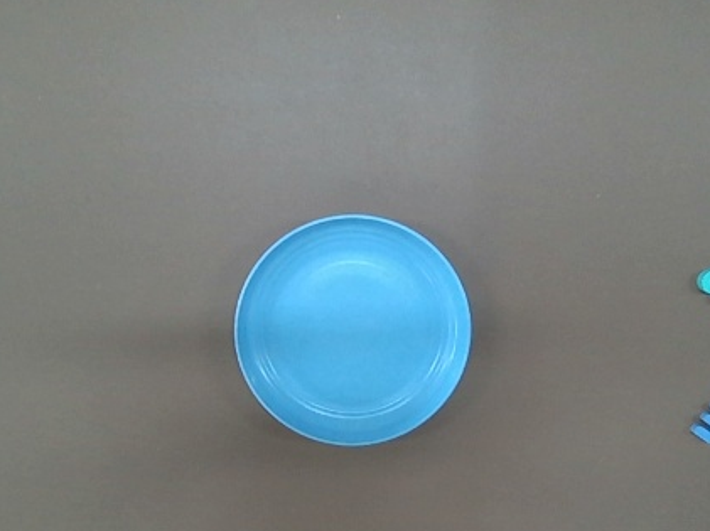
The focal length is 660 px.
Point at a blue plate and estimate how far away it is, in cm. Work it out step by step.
Position in the image: (353, 332)
Opposite edges: (235, 330), (471, 330)
Span in the image = 471 − 235 = 236 px
Physical span ≈ 19.7 cm
Distance = focal length × physical span / span in the image = 660 × 19.7 / 236 = 55.1 cm
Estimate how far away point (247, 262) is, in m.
0.558
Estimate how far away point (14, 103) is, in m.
0.527
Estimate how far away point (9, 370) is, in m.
0.573
